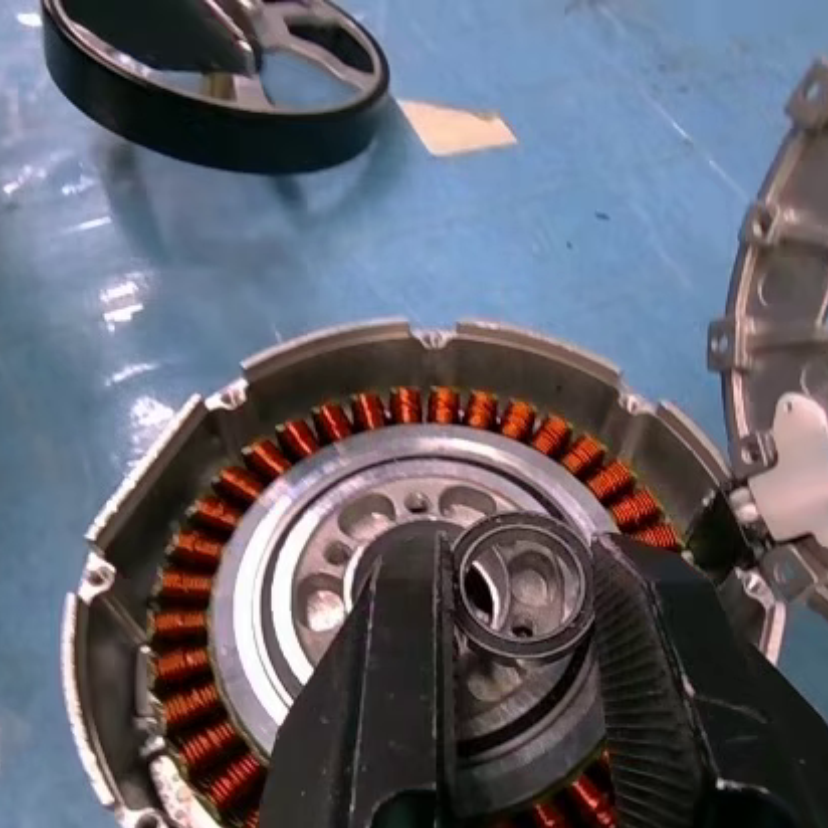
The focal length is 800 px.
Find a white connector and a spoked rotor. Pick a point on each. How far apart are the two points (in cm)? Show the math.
White connector: at (808, 495), depth ≈ 10.7 cm
Spoked rotor: at (226, 139), depth ≈ 17.8 cm
Difference across the image ≈ 12.6 cm
Depth difference = 17.8 - 10.7 = 7.1 cm
Straight-line distance = √(difference across the image² + depth difference²) = √(12.6² + 7.1²) = 14.5 cm
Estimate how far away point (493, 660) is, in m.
0.100
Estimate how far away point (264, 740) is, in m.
0.102
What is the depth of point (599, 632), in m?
0.093
